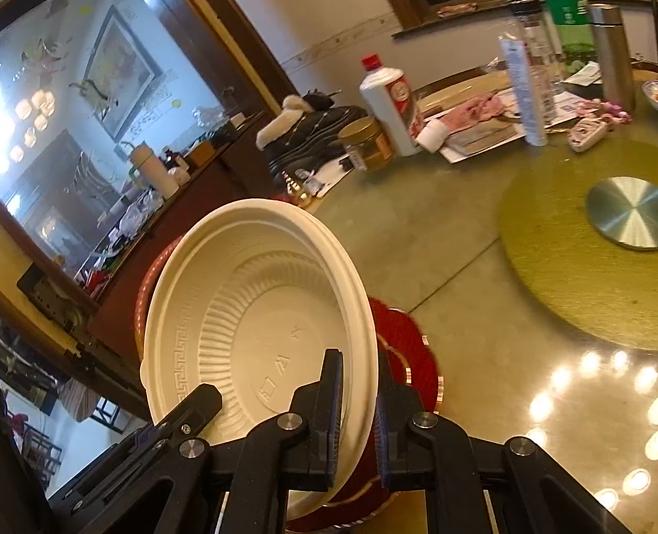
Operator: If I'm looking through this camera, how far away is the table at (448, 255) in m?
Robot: ~0.359 meters
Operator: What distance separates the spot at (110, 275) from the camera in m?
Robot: ~0.976 meters
